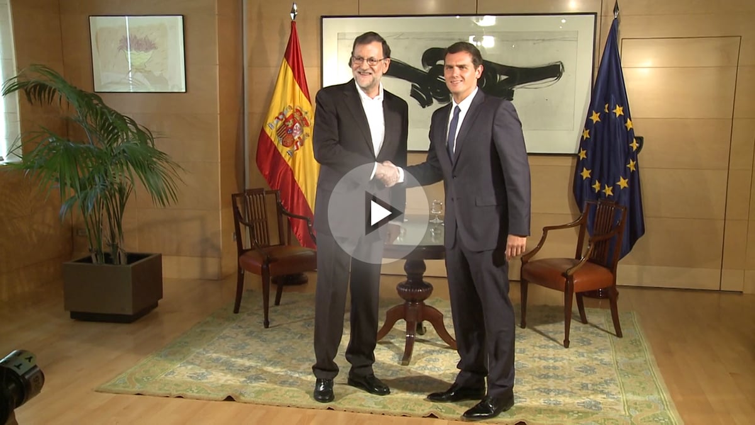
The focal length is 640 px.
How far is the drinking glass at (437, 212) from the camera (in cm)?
420.7
